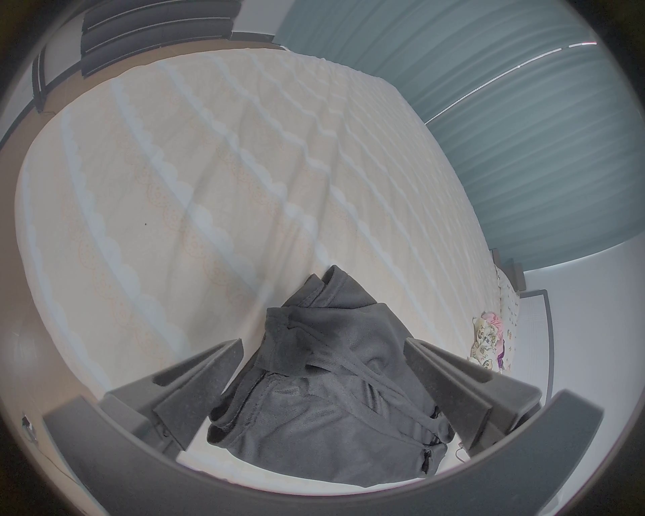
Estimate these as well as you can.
What depth does the camera see the surface at [295, 275] at (centimeters)? Format: JSON -> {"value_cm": 16.0}
Depth to the surface at [269, 276], please. Give it in centimeters. Format: JSON -> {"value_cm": 14.8}
Which is the more faraway one, the surface at [180, 243] or the surface at [313, 222]? Format: JSON -> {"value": "surface at [313, 222]"}
From the camera's point of view, is the surface at [370, 209] more than 40 cm away? Format: JSON -> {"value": false}
Is it the case that the surface at [228, 239] lies farther from the camera than the surface at [325, 238]? Format: JSON -> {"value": false}
